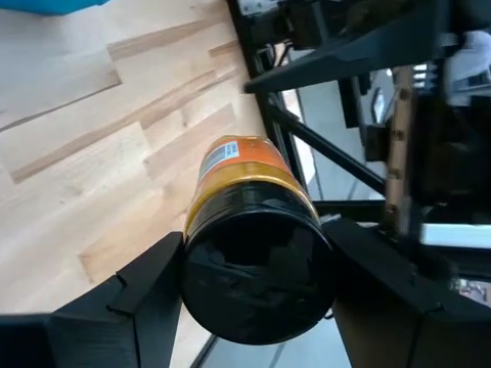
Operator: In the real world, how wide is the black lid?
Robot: The black lid: about 38 millimeters.
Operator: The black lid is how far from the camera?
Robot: Depth: 87 millimeters.
